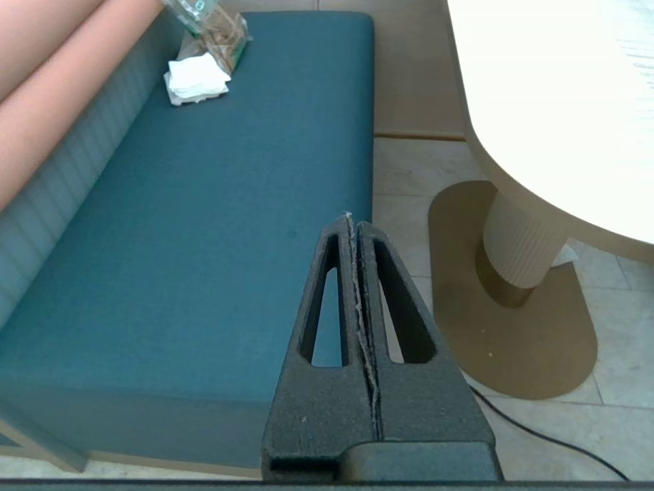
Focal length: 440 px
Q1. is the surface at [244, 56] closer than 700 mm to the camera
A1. No

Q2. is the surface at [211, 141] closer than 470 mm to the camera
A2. No

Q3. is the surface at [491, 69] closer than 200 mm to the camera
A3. No

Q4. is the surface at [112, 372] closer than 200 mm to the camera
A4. No

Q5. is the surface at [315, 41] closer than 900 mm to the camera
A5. No

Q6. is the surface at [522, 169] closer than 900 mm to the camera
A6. Yes

